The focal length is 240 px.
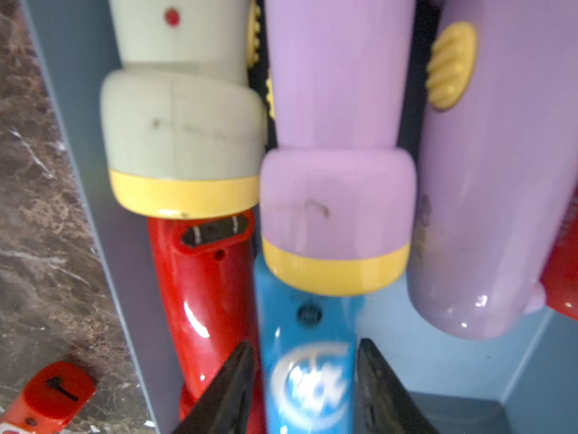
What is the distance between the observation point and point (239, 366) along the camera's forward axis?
0.081 m

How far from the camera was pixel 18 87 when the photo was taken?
0.379 feet

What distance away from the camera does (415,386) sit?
5.29 inches

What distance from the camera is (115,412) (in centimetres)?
20.8

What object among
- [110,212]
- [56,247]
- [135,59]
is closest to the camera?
[135,59]

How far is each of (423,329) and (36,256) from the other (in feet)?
0.729

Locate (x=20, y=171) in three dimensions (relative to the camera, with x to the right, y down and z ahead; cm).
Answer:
(-13.6, -2.1, 13.3)

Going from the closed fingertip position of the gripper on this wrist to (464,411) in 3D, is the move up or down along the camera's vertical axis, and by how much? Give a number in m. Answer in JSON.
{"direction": "down", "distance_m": 0.055}

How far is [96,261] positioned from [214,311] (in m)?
0.099

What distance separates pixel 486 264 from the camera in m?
0.063

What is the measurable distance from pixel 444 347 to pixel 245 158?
13.1cm

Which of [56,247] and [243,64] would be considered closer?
[243,64]

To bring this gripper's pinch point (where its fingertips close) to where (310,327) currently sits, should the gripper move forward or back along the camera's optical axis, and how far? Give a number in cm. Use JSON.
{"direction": "back", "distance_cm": 2.0}

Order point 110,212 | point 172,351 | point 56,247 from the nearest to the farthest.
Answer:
point 110,212 < point 172,351 < point 56,247

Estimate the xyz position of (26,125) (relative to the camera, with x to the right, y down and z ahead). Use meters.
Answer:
(-0.122, -0.040, 0.122)

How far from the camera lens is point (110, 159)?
0.069m

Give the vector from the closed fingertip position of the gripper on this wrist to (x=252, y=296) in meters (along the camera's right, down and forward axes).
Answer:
(-0.022, -0.020, 0.005)

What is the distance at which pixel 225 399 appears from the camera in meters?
0.068

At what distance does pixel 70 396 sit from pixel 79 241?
114 millimetres

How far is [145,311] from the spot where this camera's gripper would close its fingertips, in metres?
0.066

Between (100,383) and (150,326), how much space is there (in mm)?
147

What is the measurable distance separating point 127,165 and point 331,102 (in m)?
0.053

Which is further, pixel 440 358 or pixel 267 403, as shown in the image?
pixel 440 358

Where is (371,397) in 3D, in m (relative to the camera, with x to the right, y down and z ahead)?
(0.026, 0.053, 0.076)

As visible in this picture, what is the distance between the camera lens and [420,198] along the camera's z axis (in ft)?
0.227

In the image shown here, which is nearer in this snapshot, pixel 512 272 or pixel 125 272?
pixel 512 272

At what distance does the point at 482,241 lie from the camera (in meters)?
0.061
